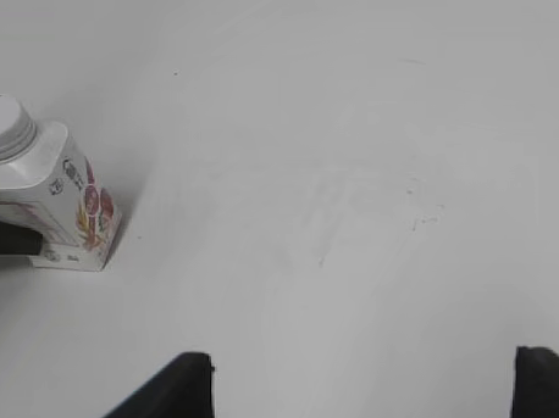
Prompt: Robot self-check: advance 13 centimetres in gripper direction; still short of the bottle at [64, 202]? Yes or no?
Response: yes

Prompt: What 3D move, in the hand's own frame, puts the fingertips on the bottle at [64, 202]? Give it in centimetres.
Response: left 18.7 centimetres, down 4.7 centimetres, forward 27.4 centimetres

